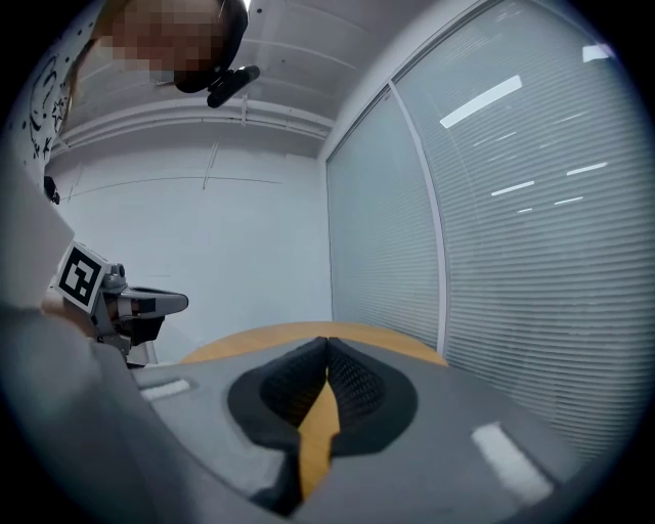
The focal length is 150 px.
(1) Depth-wise, point (x=206, y=350) or point (x=349, y=270): which comes first?
Solution: point (x=206, y=350)
(2) Estimate how far point (x=462, y=213) lies from point (x=278, y=265) in the physical scene. [centimetres]
Solution: 157
(3) I'd like to know which is nearer the camera: point (x=278, y=265) or point (x=462, y=213).
Solution: point (x=462, y=213)
(4) Work out whether point (x=365, y=221) or point (x=256, y=326) is the more distant one.
Solution: point (x=256, y=326)
(5) Can you estimate how far point (x=256, y=326) is from point (x=206, y=350) (centimetres)?
Solution: 97
(6) How far is point (x=230, y=282) from where the picture was taken (centimetres)?
Solution: 141
(7) Based on this photo, what's the distance between point (x=230, y=282) and point (x=365, y=221) (centimetres)?
Solution: 140
